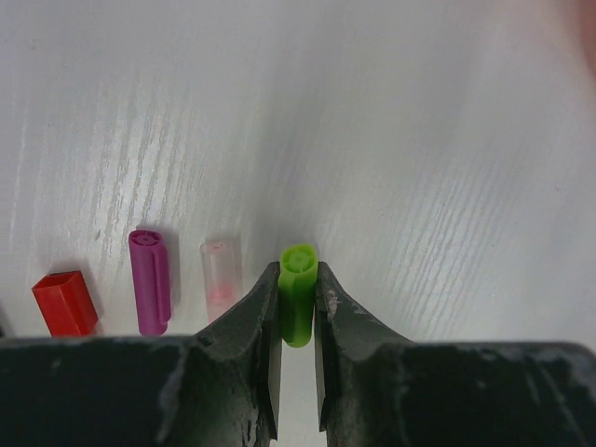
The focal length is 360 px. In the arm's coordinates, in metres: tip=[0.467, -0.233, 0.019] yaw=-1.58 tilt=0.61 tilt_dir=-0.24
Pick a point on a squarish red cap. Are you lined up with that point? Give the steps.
Squarish red cap: pixel (65, 302)
Spot straight below the gripper: (297, 269)
Gap right in the picture ~ -0.086 m
Gap up in the picture ~ -0.003 m
Picture right, in the arm's axes = (cos(yaw), sin(yaw)) = (cos(-1.58), sin(-1.58)) = (-0.009, -1.000)
Picture up, in the arm's axes = (-sin(yaw), cos(yaw)) = (1.000, -0.009)
Move = gap right * picture right + gap up * picture up = -0.086 * (-0.009, -1.000) + (-0.003) * (1.000, -0.009) = (-0.002, 0.086) m
Goal = tip + move = (0.467, -0.233) + (-0.002, 0.086) = (0.465, -0.147) m
Length of the move = sqrt((-0.002)**2 + 0.086**2) = 0.086 m
Lined up (within 0.02 m)? 0.086 >= 0.02, so no
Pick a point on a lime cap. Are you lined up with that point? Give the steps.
Lime cap: pixel (298, 300)
Spot straight below the gripper: (297, 269)
Gap right in the picture ~ -0.004 m
Gap up in the picture ~ 0.000 m
Picture right, in the arm's axes = (cos(yaw), sin(yaw)) = (cos(-1.58), sin(-1.58)) = (-0.009, -1.000)
Picture up, in the arm's axes = (-sin(yaw), cos(yaw)) = (1.000, -0.009)
Move = gap right * picture right + gap up * picture up = -0.004 * (-0.009, -1.000) + 0.000 * (1.000, -0.009) = (0.000, 0.004) m
Goal = tip + move = (0.467, -0.233) + (0.000, 0.004) = (0.467, -0.229) m
Length of the move = sqrt(0.000**2 + 0.004**2) = 0.004 m
Lined up (within 0.02 m)? 0.004 < 0.02, so yes
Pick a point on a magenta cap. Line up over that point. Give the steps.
Magenta cap: pixel (151, 280)
Spot straight below the gripper: (297, 269)
Gap right in the picture ~ -0.056 m
Gap up in the picture ~ 0.003 m
Picture right, in the arm's axes = (cos(yaw), sin(yaw)) = (cos(-1.58), sin(-1.58)) = (-0.009, -1.000)
Picture up, in the arm's axes = (-sin(yaw), cos(yaw)) = (1.000, -0.009)
Move = gap right * picture right + gap up * picture up = -0.056 * (-0.009, -1.000) + 0.003 * (1.000, -0.009) = (0.004, 0.056) m
Goal = tip + move = (0.467, -0.233) + (0.004, 0.056) = (0.471, -0.177) m
Length of the move = sqrt(0.004**2 + 0.056**2) = 0.056 m
Already lined up (within 0.02 m)? 0.056 >= 0.02, so no
